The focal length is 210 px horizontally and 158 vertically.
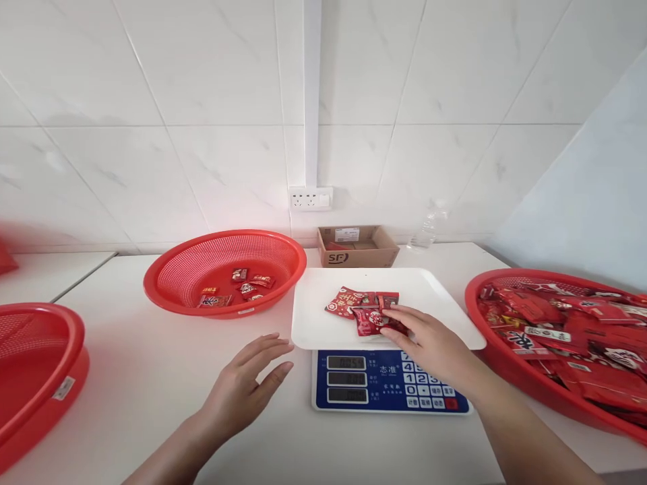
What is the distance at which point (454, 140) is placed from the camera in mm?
537

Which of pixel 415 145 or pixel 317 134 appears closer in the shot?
pixel 317 134

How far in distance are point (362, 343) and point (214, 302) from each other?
0.345 m

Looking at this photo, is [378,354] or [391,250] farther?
[391,250]

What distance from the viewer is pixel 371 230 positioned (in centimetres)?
69.2

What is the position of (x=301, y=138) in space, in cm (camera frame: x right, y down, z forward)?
(-5.1, -30.8, 47.4)

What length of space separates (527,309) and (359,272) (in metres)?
0.292

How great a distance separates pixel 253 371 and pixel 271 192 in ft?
1.656

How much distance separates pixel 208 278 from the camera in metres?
0.542

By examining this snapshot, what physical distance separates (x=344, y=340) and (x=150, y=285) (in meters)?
0.392

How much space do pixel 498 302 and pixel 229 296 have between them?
571mm

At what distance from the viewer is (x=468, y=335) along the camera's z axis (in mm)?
349

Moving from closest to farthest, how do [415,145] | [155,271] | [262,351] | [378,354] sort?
[262,351]
[378,354]
[155,271]
[415,145]

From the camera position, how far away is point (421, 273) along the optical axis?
0.497 meters

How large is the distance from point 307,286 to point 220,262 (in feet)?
0.950

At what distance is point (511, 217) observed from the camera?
2.327ft

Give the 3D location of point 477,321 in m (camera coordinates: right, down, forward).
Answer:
(0.253, 0.173, 0.371)

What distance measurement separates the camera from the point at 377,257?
0.585m

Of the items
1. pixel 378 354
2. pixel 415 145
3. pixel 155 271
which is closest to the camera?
pixel 378 354

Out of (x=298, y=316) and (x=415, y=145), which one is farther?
(x=415, y=145)

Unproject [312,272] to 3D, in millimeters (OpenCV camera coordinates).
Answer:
(-26, 91, 494)

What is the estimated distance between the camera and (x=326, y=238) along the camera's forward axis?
0.686 meters

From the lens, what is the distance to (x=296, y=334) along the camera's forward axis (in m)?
0.335
